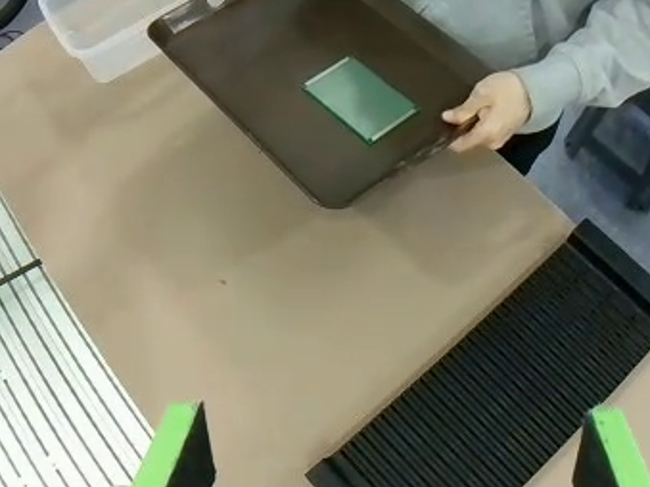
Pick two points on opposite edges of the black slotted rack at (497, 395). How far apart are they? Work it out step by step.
Physical size ≈ 17.8 cm
Edge pixels: (451, 347), (551, 455)
Apparent size = sqrt((551 - 451)^2 + (455 - 347)^2) = 147 px
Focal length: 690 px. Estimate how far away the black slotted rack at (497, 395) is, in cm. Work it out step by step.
Depth = focal length * physical size / apparent size = 690 * 17.8 / 147 = 83.6 cm
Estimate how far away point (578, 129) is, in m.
1.933
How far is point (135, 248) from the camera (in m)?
0.895
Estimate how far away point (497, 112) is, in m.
0.749
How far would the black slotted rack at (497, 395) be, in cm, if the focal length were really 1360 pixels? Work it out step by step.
Depth = focal length * physical size / apparent size = 1360 * 17.8 / 147 = 164.7 cm
